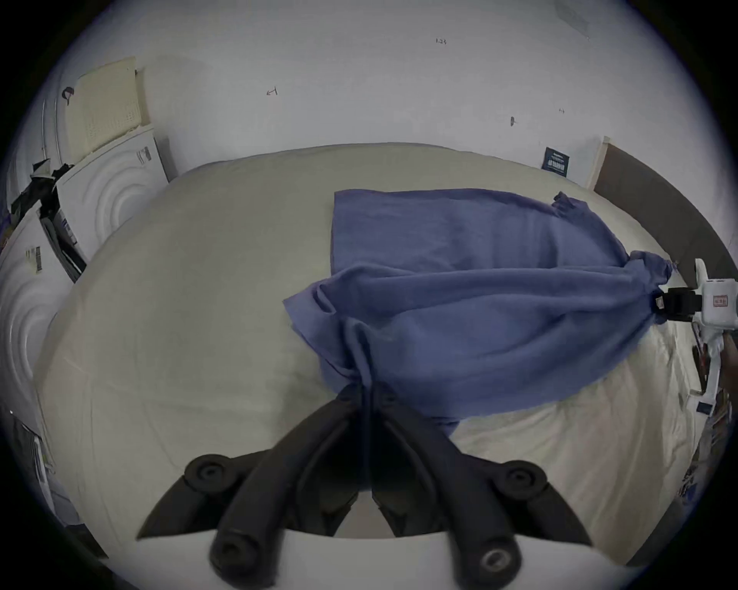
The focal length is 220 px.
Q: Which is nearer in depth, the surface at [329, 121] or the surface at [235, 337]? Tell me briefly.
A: Closer: the surface at [235, 337]
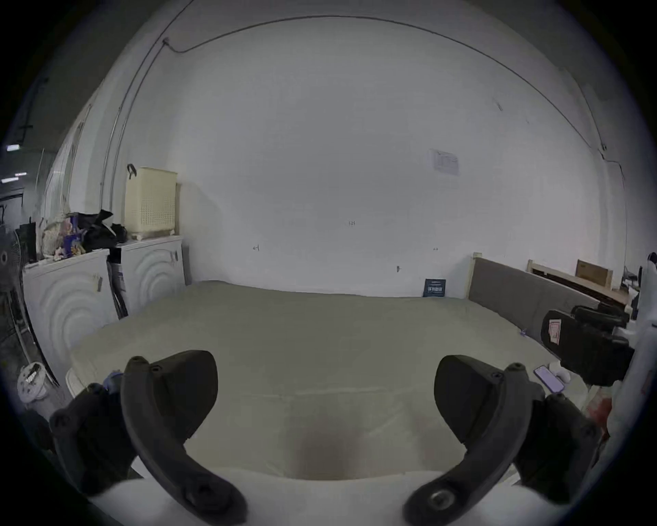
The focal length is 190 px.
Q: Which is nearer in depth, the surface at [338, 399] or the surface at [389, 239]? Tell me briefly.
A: Closer: the surface at [338, 399]
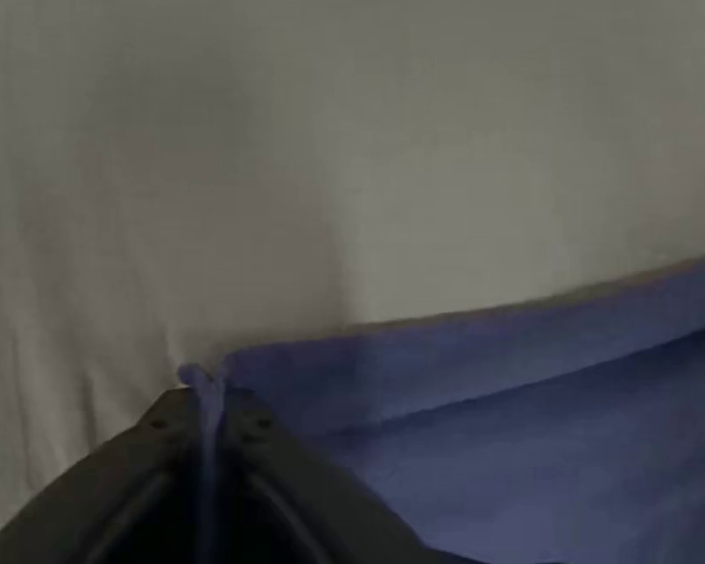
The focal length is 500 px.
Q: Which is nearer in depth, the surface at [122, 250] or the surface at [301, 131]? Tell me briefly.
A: Closer: the surface at [122, 250]
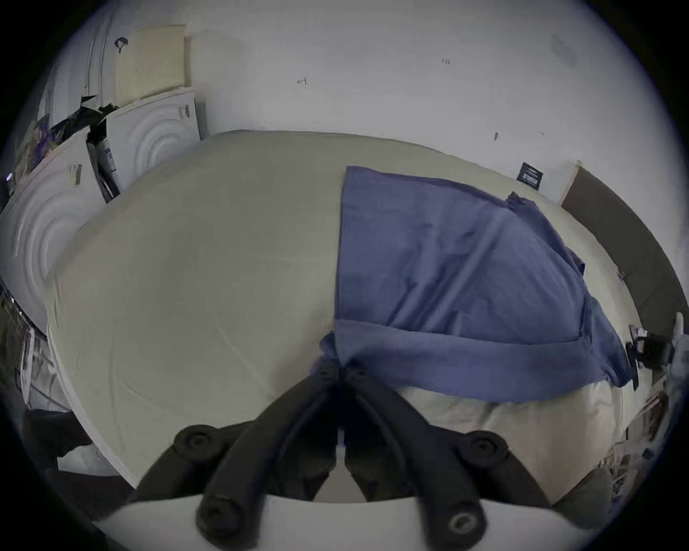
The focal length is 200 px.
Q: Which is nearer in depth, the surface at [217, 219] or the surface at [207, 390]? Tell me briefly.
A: Closer: the surface at [207, 390]
